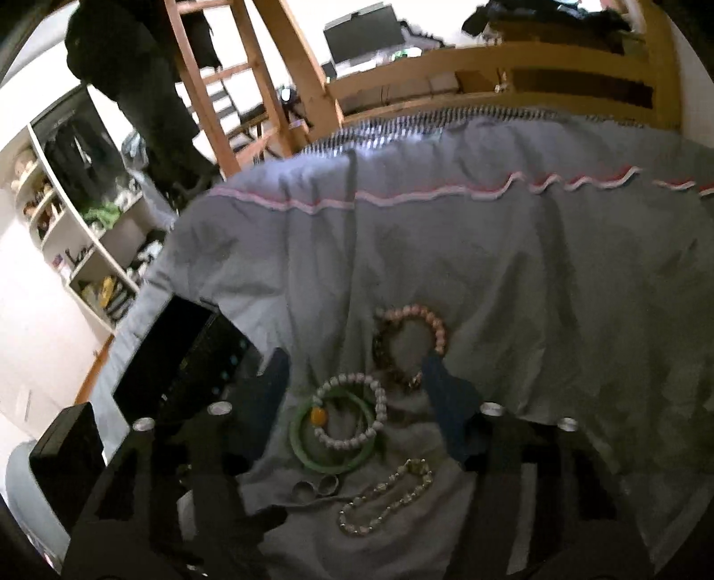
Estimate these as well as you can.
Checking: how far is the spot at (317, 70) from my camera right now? about 637 mm
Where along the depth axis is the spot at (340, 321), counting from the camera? about 262 mm
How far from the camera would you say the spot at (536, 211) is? about 223 mm
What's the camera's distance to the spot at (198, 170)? about 1191 mm
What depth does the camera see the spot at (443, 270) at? about 246 mm
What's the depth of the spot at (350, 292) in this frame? about 277 mm
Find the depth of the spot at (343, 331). about 255 mm
